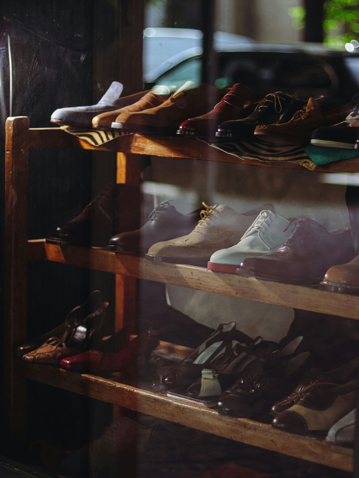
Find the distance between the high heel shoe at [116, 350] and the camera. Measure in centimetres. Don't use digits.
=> two hundred four centimetres
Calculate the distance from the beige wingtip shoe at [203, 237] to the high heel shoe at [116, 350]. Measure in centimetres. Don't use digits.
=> thirty-eight centimetres
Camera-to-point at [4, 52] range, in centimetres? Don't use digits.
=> one hundred ninety-four centimetres
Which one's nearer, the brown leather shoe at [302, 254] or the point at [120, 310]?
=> the brown leather shoe at [302, 254]
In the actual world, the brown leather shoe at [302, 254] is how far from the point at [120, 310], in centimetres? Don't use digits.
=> sixty-three centimetres
